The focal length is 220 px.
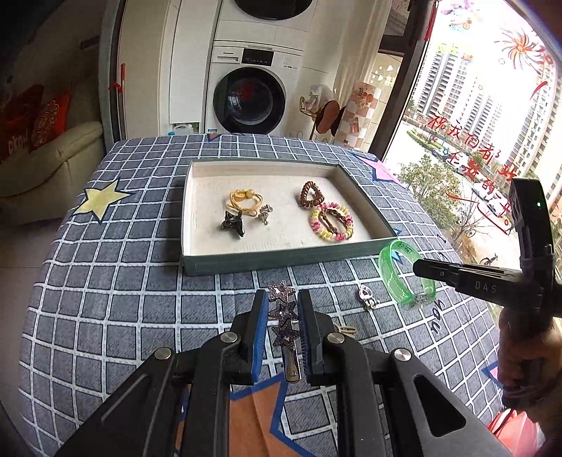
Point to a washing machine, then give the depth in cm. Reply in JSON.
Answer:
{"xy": [250, 95], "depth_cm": 112.0}

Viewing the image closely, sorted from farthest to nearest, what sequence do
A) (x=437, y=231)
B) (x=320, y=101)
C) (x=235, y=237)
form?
(x=320, y=101) > (x=437, y=231) > (x=235, y=237)

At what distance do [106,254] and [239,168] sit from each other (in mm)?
259

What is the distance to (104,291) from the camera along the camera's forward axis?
0.179m

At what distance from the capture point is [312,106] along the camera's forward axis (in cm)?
123.7

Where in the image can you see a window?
[485, 116]

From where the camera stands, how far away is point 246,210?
29.9 centimetres

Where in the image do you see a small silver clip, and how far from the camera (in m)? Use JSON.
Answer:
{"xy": [366, 298], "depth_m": 0.243}

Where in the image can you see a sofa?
(41, 158)

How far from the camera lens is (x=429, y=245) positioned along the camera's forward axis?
355mm

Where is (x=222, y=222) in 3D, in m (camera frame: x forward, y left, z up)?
(0.277, 0.080, 0.024)

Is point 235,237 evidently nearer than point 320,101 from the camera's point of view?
Yes

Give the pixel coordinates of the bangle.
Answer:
(397,278)

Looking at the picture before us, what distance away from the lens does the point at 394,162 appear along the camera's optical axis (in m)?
1.227

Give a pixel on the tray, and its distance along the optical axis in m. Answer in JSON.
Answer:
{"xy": [281, 258], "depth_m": 0.241}

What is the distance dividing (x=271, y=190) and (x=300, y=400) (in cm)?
30.6

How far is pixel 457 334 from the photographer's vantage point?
0.227m

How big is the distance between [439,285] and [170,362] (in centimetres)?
37.7

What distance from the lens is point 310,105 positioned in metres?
1.247

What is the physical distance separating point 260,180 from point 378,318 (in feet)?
0.950

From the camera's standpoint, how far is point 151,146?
1.367ft

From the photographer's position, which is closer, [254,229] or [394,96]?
[254,229]

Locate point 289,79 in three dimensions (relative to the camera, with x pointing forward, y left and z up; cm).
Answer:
(115.3, -3.9, 107.2)
